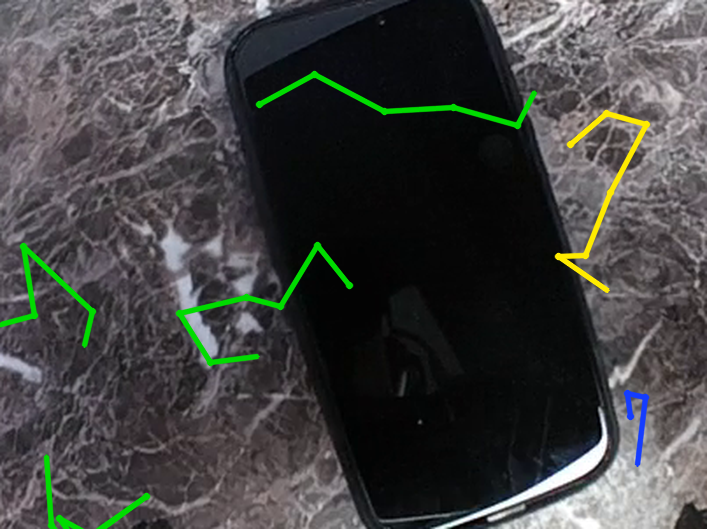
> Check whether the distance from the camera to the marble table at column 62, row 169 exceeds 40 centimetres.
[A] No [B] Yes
A
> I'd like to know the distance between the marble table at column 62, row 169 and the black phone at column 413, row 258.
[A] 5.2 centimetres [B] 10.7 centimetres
B
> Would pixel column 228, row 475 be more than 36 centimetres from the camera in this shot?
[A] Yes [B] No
B
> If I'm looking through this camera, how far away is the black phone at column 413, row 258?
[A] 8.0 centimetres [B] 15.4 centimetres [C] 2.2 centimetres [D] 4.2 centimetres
B
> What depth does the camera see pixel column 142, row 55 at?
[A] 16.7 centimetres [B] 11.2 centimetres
A
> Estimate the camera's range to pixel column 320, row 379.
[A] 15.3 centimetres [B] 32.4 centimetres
A
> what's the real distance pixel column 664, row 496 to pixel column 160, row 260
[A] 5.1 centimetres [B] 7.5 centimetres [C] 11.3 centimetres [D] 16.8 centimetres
D
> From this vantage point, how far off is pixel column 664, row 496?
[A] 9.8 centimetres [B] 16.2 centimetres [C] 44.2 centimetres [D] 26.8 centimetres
B
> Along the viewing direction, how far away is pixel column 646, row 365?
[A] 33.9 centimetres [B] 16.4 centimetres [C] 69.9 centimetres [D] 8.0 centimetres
B
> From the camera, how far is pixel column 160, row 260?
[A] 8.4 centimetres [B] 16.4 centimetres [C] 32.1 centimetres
B
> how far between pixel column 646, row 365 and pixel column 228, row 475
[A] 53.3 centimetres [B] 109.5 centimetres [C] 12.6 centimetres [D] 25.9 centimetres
C
